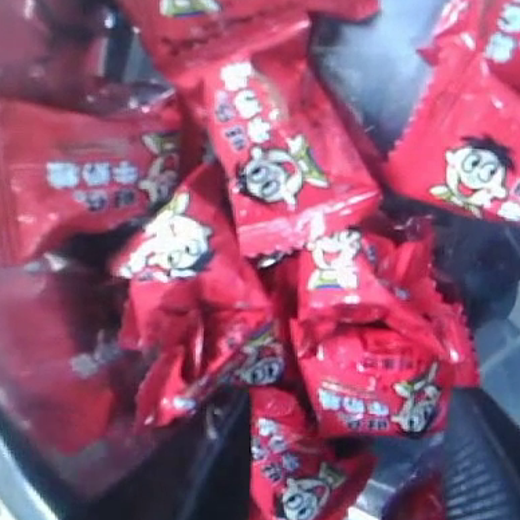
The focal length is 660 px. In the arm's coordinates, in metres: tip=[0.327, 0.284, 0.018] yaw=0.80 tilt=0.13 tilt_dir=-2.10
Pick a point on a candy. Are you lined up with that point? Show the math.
Candy: at (56, 174)
Going straight down, the gripper lands at: (359, 394)
Gap right in the image ≈ -0.050 m
Gap up in the image ≈ 0.045 m
Image right, in the arm's axes = (cos(yaw), sin(yaw)) = (cos(0.80), sin(0.80)) = (0.697, 0.717)
Image up, in the arm's axes = (-sin(yaw), cos(yaw)) = (-0.717, 0.697)
Move = gap right × image right + gap up × image up = -0.050 × (0.697, 0.717) + 0.045 × (-0.717, 0.697) = (-0.067, -0.004) m
Target = tip + move = (0.327, 0.284) + (-0.067, -0.004) = (0.260, 0.280) m
Distance to move = √((-0.067)² + (-0.004)²) = 0.067 m
Lined up (within 0.02 m)? 0.067 ≥ 0.02, so no
